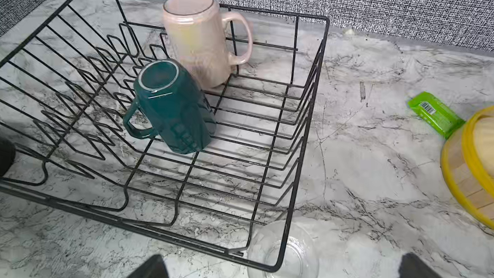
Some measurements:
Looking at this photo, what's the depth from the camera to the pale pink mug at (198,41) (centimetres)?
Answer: 34.8cm
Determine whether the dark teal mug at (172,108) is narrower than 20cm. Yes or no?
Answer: yes
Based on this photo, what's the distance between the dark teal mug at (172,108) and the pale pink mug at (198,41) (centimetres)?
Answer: 11.5cm
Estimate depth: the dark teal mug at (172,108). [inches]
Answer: 11.4in
